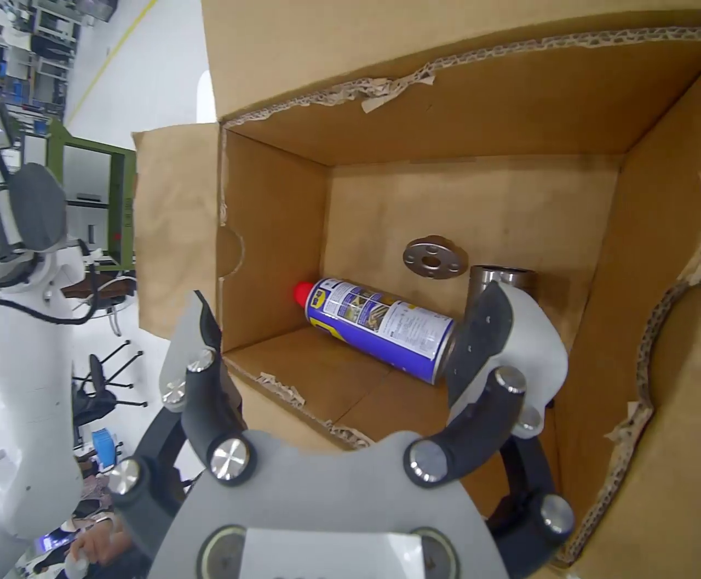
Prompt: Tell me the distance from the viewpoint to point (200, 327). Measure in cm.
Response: 9.7 centimeters.

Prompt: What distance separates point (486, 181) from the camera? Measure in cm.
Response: 24.0 centimeters.

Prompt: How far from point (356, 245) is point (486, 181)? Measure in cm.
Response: 16.0 centimeters.

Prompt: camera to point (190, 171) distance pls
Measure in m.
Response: 0.250 meters.

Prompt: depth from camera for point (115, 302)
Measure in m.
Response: 2.559 meters.

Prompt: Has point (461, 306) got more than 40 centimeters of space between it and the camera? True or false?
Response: False.

